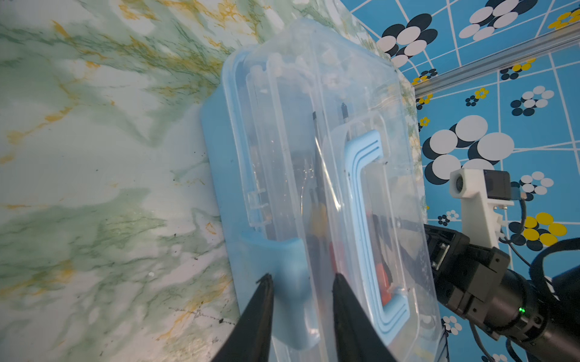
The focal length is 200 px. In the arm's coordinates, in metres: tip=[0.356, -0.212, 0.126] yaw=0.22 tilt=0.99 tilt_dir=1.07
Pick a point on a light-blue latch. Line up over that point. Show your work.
Light-blue latch: at (288, 260)
Going straight down, the gripper lands at: (301, 284)
Error right in the picture ≈ -0.006 m
Error up in the picture ≈ 0.011 m
Picture right, in the arm's axes = (cos(yaw), sin(yaw)) = (cos(0.22), sin(0.22)) = (0.976, 0.218)
Picture up, in the arm's axes = (-sin(yaw), cos(yaw)) = (-0.218, 0.976)
Move = error right * picture right + error up * picture up = -0.006 * (0.976, 0.218) + 0.011 * (-0.218, 0.976) = (-0.008, 0.009) m
New position = tip + move = (0.356, -0.212) + (-0.008, 0.009) = (0.348, -0.203) m
Distance to move = sqrt((-0.008)^2 + 0.009^2) = 0.012 m
Already lined up (within 0.02 m)? 0.012 < 0.02, so yes
